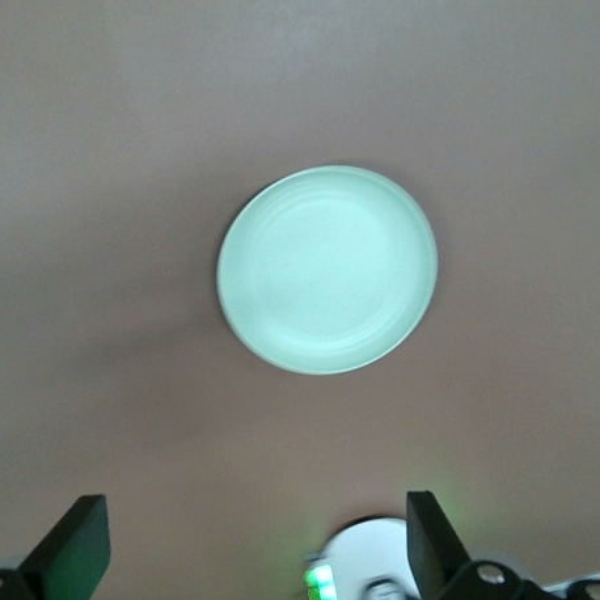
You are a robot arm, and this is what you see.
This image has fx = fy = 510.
**The pale green plate at (328,261) — how wide is it in reality? Roughly is fine.**
Maybe 231 mm.

